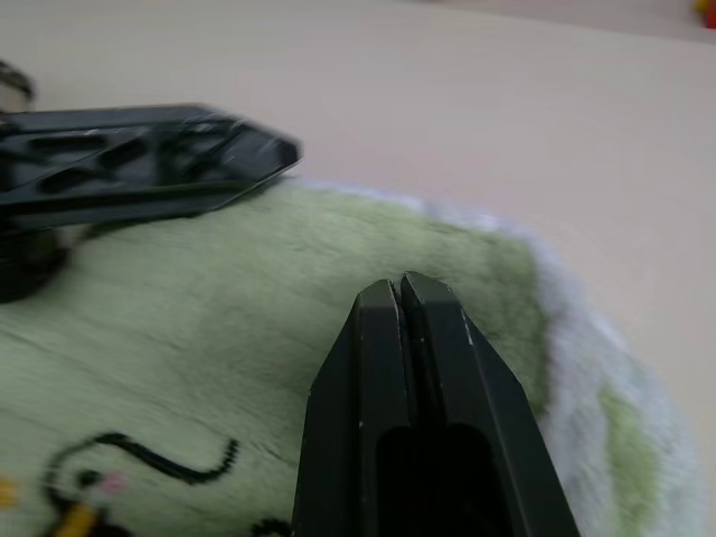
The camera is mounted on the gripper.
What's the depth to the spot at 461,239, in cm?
10.9 cm
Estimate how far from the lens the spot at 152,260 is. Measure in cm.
11.7 cm
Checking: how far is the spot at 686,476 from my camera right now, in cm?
7.1 cm
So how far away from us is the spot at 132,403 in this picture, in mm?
98 mm
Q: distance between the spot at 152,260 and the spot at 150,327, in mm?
20 mm
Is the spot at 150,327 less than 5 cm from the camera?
No
